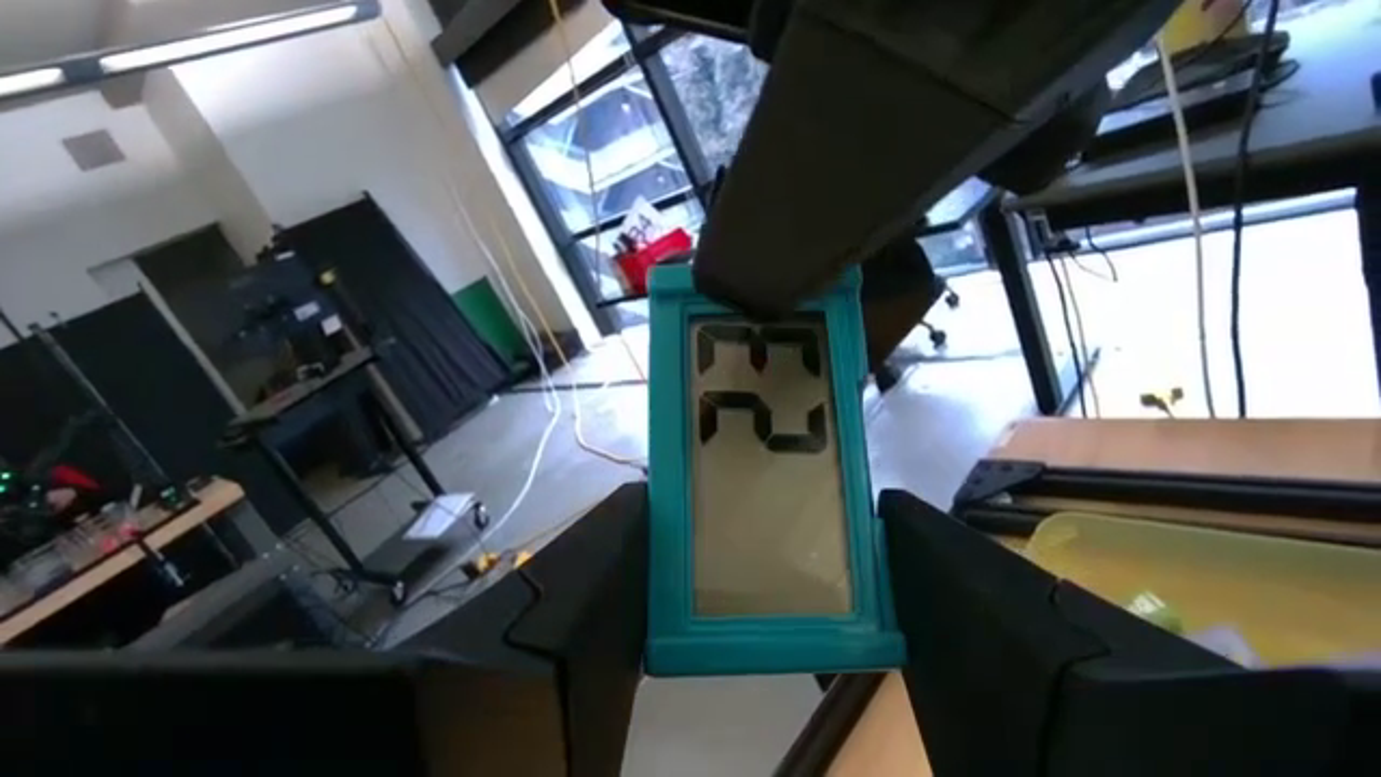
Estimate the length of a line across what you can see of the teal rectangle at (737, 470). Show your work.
Physical size ≈ 3.1 cm
Endpoints: (648, 470), (868, 470)
Size in the image = 868 - 648 = 220 px
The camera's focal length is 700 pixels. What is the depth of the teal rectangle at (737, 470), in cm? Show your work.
Distance from the camera = focal length × physical size / size in the image = 700 × 3.1 / 220 = 9.9 cm
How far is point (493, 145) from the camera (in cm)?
487.7
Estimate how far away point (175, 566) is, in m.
2.400
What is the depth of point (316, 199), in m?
4.399
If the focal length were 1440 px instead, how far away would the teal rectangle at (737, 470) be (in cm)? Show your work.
Distance from the camera = focal length × physical size / size in the image = 1440 × 3.1 / 220 = 20.3 cm
